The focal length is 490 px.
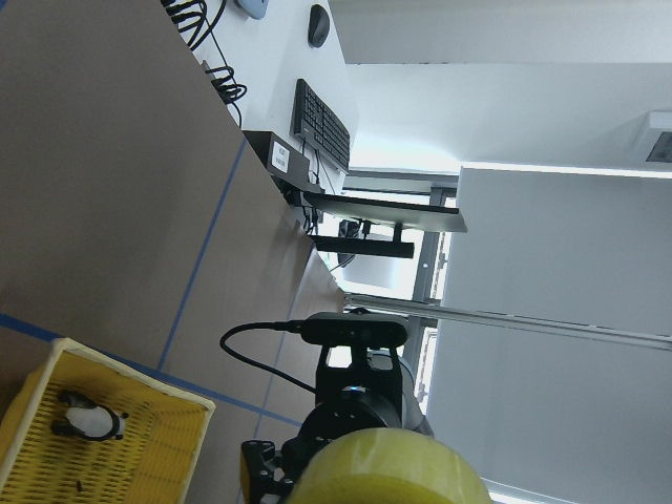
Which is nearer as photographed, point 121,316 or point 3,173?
point 3,173

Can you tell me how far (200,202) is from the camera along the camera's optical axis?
2.234ft

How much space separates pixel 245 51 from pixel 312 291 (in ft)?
1.700

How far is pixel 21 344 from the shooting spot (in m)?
0.442

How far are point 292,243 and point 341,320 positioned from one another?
61.8 centimetres

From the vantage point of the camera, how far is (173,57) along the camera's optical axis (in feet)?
1.952

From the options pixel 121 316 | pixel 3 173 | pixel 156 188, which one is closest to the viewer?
pixel 3 173

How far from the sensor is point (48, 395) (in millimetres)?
469

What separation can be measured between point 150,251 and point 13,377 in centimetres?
20.6

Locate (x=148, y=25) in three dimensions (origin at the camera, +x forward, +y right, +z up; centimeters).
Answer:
(54.8, -21.1, 25.7)

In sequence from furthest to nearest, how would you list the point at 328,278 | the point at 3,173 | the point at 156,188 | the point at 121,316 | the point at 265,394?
the point at 328,278 > the point at 265,394 > the point at 156,188 > the point at 121,316 > the point at 3,173

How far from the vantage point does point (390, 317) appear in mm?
380

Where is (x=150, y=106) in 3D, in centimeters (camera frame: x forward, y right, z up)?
(56.8, -21.6, 17.2)

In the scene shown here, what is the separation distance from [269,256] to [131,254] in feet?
1.153

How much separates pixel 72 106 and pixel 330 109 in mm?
936

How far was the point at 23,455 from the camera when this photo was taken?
1.469ft

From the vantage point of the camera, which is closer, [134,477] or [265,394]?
[134,477]

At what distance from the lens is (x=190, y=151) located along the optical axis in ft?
2.128

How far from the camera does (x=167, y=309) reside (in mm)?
638

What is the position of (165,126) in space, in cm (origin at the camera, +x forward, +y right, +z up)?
(59.7, -20.9, 15.6)

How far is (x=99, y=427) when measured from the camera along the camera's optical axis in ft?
1.631

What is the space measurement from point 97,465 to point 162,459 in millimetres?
98
